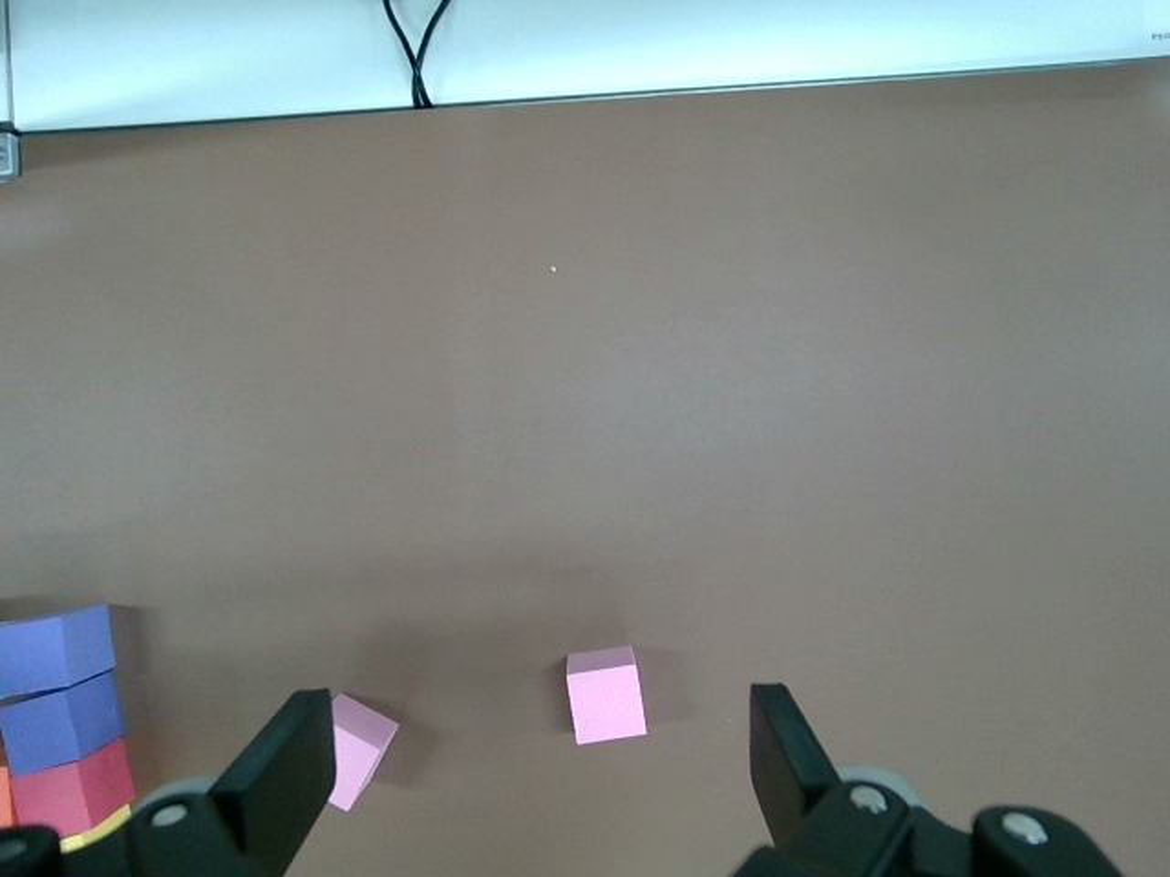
### If the red block at <75, 795> and the purple block at <604, 676> were both pushed leftward across the camera's view, which of the purple block at <604, 676> or the red block at <75, 795> would be in the lead?
The red block

### To hold on to the red block at <75, 795> with a single half-width crop, which side should I cut away, left or right?
Right

